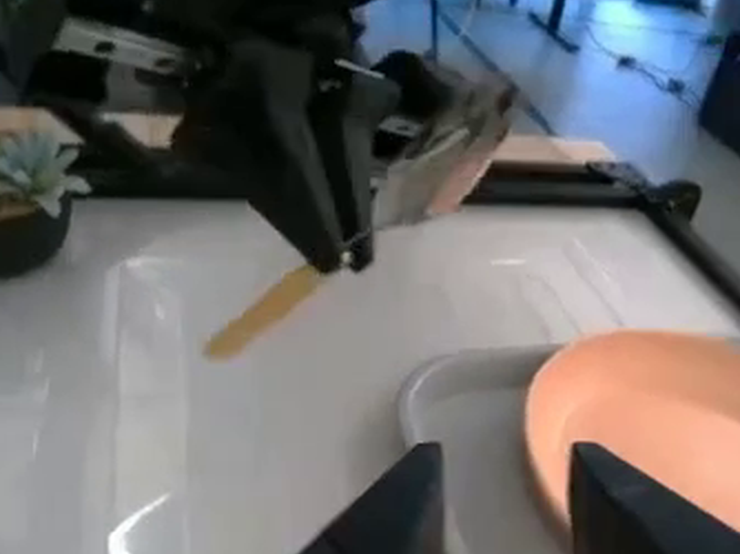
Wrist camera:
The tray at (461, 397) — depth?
In camera coordinates, the tray at (461, 397) has a depth of 0.493 meters.
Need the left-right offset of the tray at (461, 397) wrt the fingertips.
Laterally, the tray at (461, 397) lies away from the gripper tips by 0.007 meters to the left.
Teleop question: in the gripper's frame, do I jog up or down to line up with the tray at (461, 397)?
To aim directly at the tray at (461, 397), the end effector must shift, in its own frame, down.
